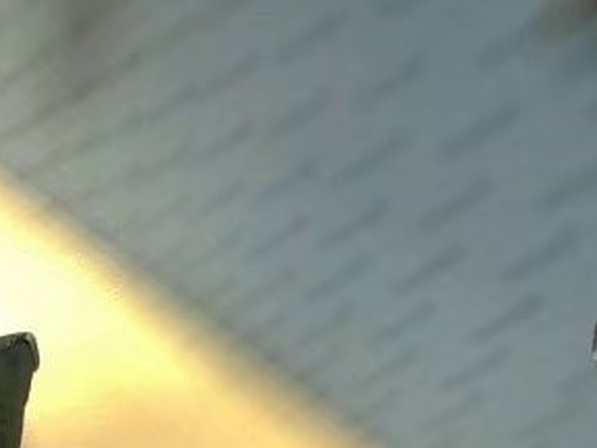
[request] am i right that the surface at <272, 98> is further from camera than the surface at <527, 69>
Return a boolean.
[reply] true
[request] need distance the surface at <527, 69> to the surface at <197, 32>
I need it in inches. Leave out the unit.
[reply] 3.9
[request] What distance is there between the surface at <38, 231> and the surface at <425, 98>, in inches? Leave out the unit.
[reply] 8.4
[request] How much is the distance from the surface at <587, 50> to the surface at <270, 428>, in inches? Leave out the unit.
[reply] 7.3
